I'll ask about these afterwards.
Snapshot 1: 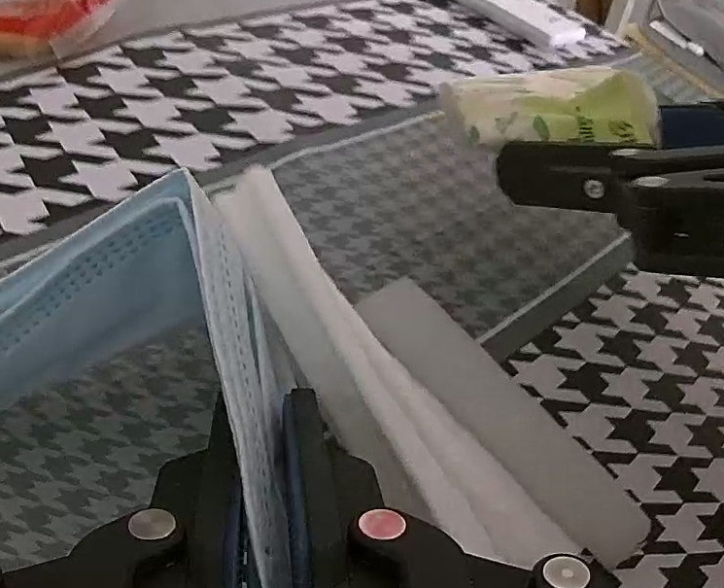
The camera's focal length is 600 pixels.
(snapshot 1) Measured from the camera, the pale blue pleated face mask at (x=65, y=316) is 11.5 cm away.
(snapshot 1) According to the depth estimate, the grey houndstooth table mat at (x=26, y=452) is 13.3 cm from the camera.
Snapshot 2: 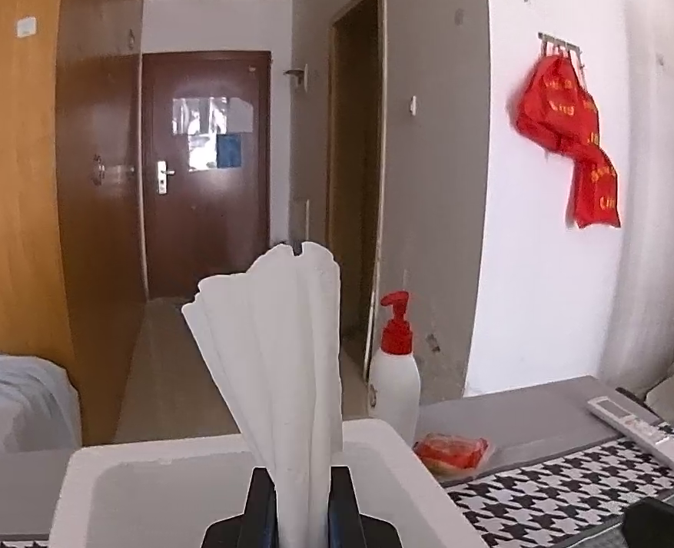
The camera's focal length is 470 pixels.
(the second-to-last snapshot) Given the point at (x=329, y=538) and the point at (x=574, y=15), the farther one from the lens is the point at (x=574, y=15).
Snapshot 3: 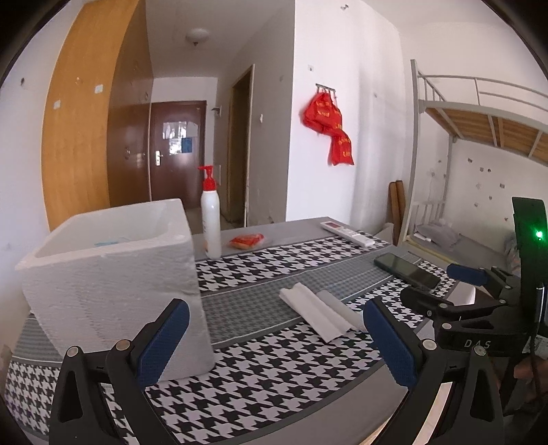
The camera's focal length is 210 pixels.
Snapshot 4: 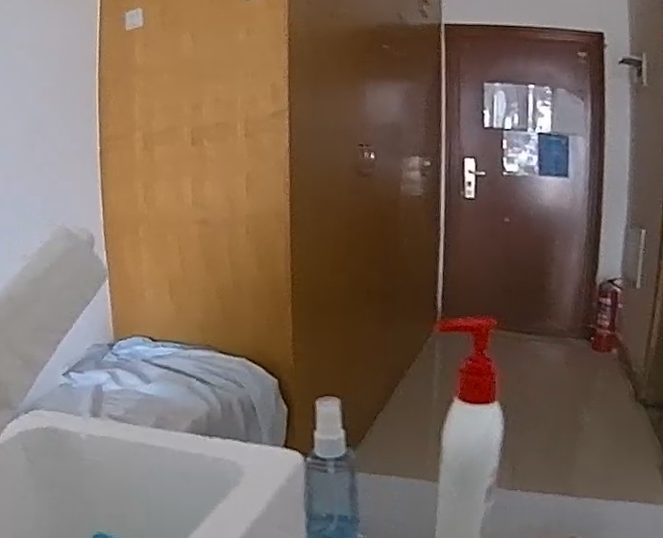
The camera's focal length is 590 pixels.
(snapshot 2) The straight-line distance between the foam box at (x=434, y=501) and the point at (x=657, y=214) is 205.9 cm.
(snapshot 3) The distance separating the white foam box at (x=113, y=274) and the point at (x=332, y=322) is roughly 25.9 cm.
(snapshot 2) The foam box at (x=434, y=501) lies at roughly 19.0 cm from the camera.
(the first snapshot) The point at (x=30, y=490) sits 12.7 cm from the camera.
